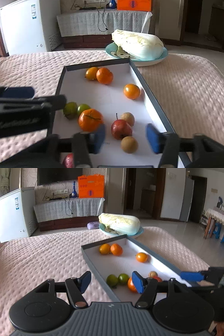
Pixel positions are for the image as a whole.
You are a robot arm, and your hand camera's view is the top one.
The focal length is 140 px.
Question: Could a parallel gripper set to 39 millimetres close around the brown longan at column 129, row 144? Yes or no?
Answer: Yes.

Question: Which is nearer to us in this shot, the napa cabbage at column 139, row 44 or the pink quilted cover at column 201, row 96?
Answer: The pink quilted cover.

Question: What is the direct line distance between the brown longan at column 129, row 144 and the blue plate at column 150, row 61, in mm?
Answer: 278 millimetres.

